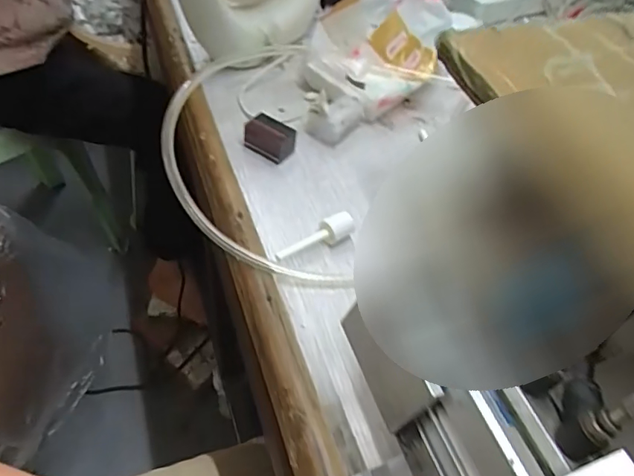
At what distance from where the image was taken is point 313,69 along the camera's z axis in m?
0.48

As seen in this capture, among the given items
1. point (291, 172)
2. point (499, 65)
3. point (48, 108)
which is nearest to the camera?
point (499, 65)

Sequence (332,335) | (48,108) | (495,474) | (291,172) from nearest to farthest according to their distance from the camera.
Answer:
(495,474) < (332,335) < (291,172) < (48,108)

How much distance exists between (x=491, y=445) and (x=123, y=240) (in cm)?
115.1

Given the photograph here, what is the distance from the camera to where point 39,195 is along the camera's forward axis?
1350 mm

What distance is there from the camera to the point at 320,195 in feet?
1.31

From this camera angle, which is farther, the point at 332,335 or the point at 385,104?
the point at 385,104

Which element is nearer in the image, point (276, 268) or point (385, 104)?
point (276, 268)

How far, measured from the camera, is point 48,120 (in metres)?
0.80

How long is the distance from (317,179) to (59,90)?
0.56 m

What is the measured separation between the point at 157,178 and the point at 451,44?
77.2 cm

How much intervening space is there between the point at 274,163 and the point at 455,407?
267 mm

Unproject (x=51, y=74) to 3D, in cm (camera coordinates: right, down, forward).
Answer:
(-40.0, -24.7, 76.1)

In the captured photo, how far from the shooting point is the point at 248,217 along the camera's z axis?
36.8 cm

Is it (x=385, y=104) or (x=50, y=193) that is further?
(x=50, y=193)

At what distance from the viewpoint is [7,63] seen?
722 mm

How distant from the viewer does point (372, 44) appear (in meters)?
0.48

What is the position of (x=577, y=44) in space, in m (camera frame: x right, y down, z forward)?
(0.158, -0.118, 0.306)

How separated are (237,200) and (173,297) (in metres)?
0.69

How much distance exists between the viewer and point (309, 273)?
0.35 metres

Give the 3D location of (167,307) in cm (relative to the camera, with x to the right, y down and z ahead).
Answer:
(-30.2, 14.1, 101.8)

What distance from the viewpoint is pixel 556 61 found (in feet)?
0.96

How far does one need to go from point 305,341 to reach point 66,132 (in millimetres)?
702
